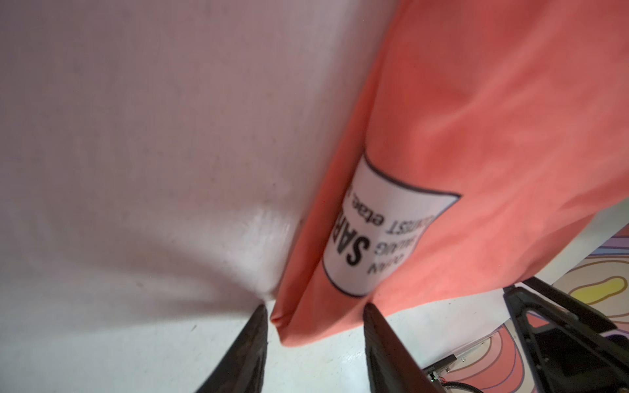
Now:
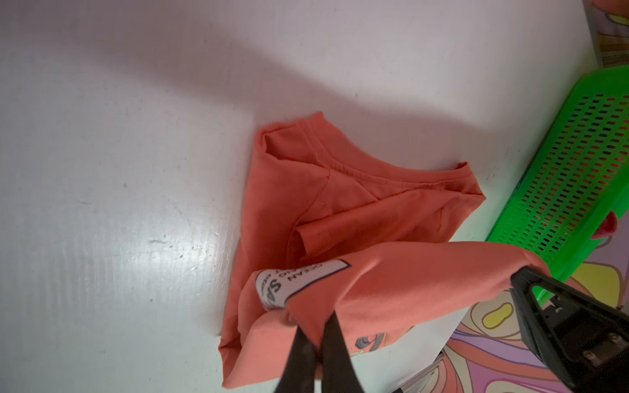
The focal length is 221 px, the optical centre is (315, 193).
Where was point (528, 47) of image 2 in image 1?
out of view
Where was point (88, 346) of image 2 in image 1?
out of view
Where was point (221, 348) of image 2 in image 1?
[305, 238]
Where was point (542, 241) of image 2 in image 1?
out of view
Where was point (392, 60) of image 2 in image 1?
out of view
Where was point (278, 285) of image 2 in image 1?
moved
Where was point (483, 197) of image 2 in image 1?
out of view
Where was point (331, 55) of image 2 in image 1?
out of view
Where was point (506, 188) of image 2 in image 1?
out of view
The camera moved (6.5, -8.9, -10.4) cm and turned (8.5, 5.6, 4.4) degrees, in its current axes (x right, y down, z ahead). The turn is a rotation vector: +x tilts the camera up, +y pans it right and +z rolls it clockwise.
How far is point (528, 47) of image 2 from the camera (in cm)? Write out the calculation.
Match in image 1: out of view, so can't triangulate
Depth by eye ≈ 21.7 cm
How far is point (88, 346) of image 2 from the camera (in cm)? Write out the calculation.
Match in image 1: out of view, so can't triangulate
Depth by eye ≈ 12.6 cm
